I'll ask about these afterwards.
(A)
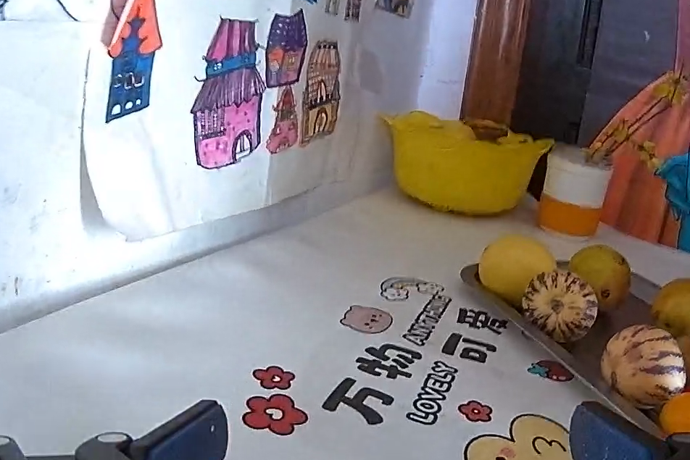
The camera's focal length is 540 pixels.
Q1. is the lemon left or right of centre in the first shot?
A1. Right

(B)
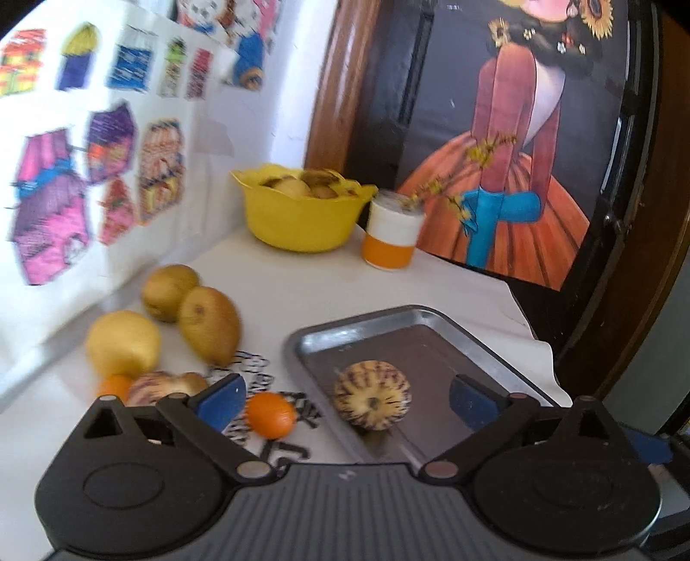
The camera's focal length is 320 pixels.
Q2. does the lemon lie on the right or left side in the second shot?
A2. Left

